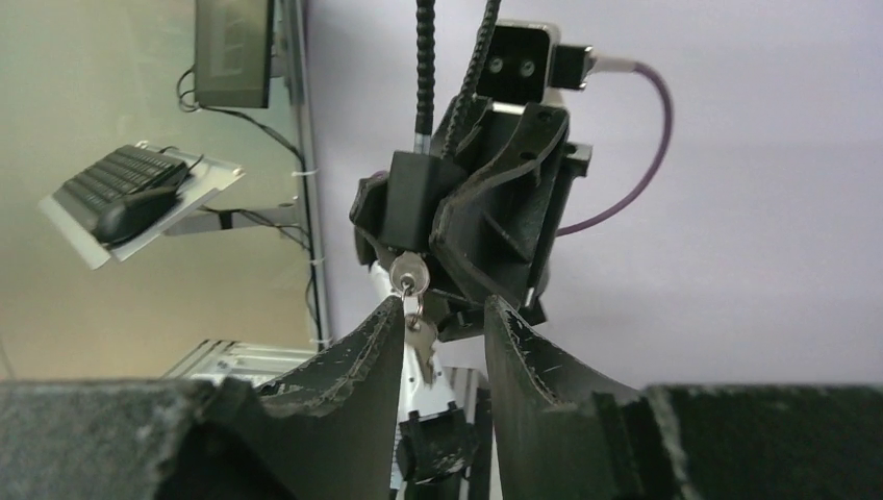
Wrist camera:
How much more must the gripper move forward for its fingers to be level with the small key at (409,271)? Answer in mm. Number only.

9

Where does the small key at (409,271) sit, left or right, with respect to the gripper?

left

